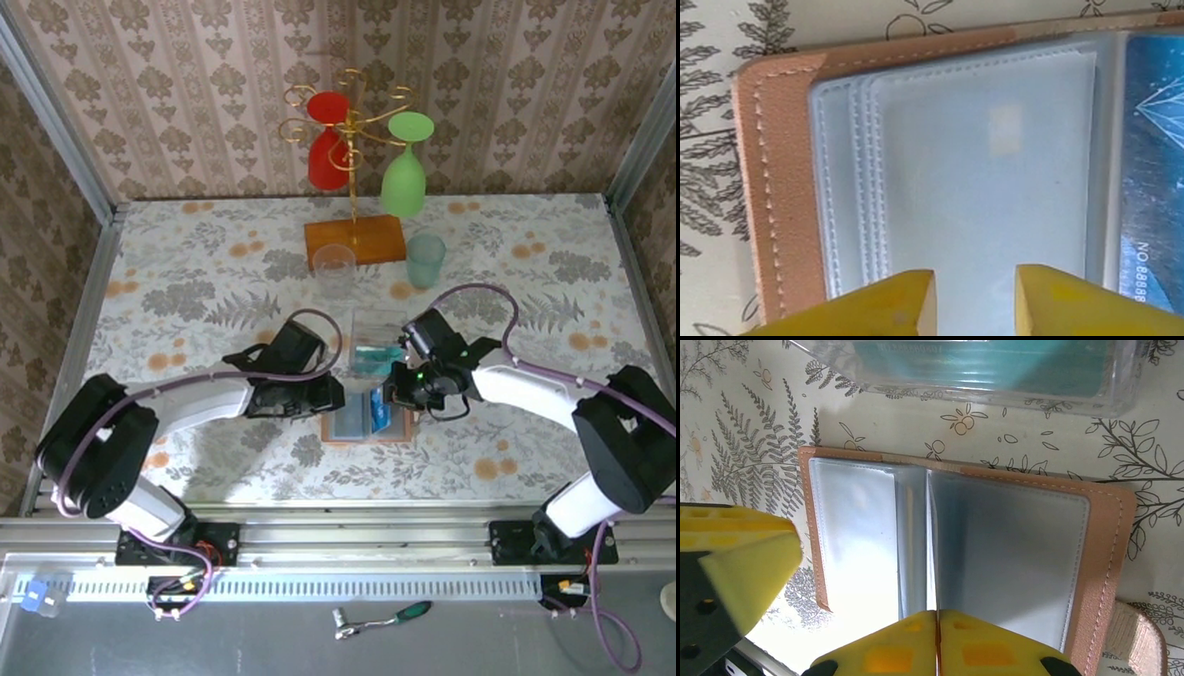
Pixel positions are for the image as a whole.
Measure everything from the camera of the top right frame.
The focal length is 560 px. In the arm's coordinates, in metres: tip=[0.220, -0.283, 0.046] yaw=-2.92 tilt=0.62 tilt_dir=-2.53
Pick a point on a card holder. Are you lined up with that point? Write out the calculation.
Card holder: at (782, 175)
Where the gripper would land, going straight down: (903, 231)
Gap right in the picture ~ -0.022 m
Gap up in the picture ~ 0.016 m
Picture right, in the arm's axes = (cos(yaw), sin(yaw)) = (cos(-2.92), sin(-2.92)) = (-0.976, -0.220)
Picture up, in the arm's axes = (-sin(yaw), cos(yaw)) = (0.220, -0.976)
Move = gap right * picture right + gap up * picture up = -0.022 * (-0.976, -0.220) + 0.016 * (0.220, -0.976) = (0.025, -0.011) m
Target = tip + move = (0.220, -0.283) + (0.025, -0.011) = (0.245, -0.294) m
Length of the move = sqrt(0.025**2 + (-0.011)**2) = 0.027 m
Lined up (within 0.02 m)? 0.027 >= 0.02, so no
